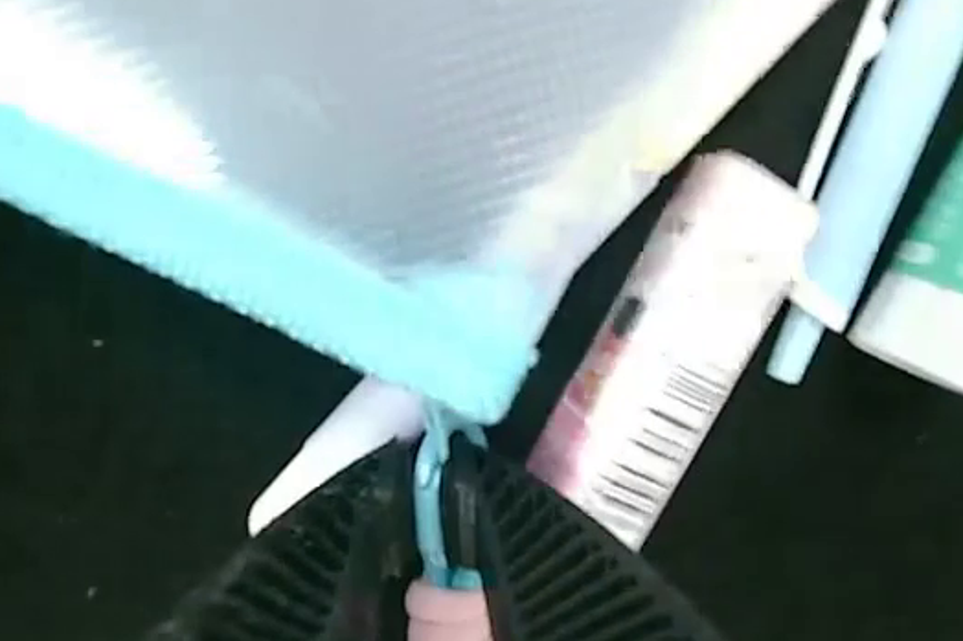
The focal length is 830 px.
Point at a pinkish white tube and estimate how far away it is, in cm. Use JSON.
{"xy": [680, 344], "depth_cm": 11.7}
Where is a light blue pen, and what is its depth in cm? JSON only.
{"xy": [881, 151], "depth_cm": 12.9}
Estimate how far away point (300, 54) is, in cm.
12.1
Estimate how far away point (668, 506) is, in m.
0.141
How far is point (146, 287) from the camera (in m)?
0.121
